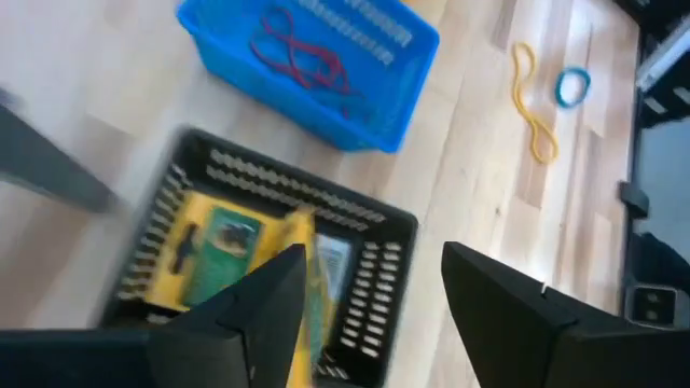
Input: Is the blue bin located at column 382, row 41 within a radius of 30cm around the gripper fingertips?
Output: Yes.
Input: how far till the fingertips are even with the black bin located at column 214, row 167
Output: 10.3cm.
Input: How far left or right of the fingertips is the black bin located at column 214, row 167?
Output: 8.9cm left.
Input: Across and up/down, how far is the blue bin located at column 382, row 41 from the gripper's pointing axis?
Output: 1.8cm right; 7.8cm up.
